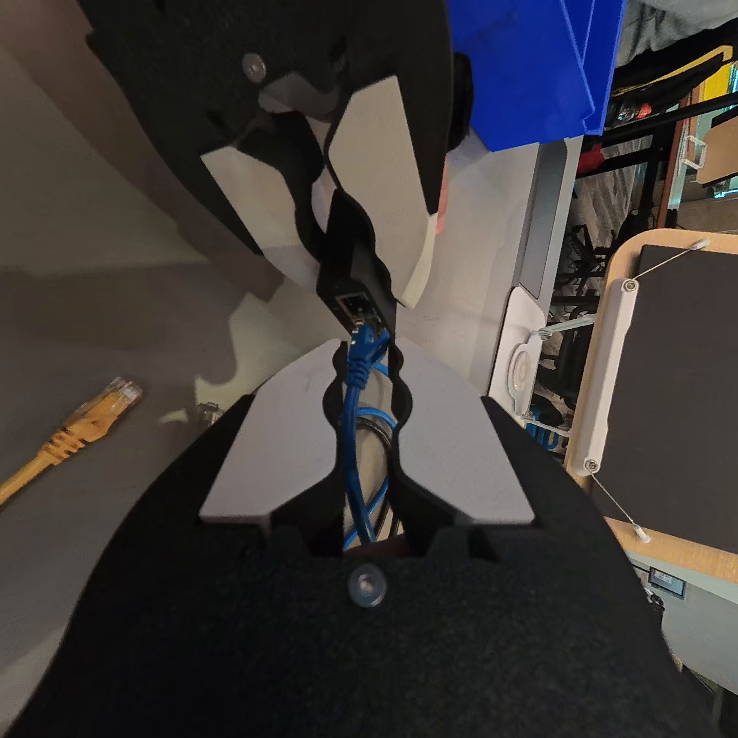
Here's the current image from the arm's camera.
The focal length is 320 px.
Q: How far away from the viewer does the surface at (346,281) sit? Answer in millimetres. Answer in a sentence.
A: The estimated depth of the surface at (346,281) from the camera is 117 millimetres.
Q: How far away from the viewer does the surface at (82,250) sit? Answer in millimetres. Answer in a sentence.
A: The estimated depth of the surface at (82,250) from the camera is 132 millimetres.
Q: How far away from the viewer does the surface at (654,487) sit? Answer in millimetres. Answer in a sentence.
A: The estimated depth of the surface at (654,487) from the camera is 316 millimetres.
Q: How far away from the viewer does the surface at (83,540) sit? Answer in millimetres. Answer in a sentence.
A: The estimated depth of the surface at (83,540) from the camera is 147 millimetres.
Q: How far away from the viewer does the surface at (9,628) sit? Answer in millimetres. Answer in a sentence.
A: The estimated depth of the surface at (9,628) from the camera is 133 millimetres.
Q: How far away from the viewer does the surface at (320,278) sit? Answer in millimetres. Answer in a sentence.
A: The estimated depth of the surface at (320,278) from the camera is 122 millimetres.
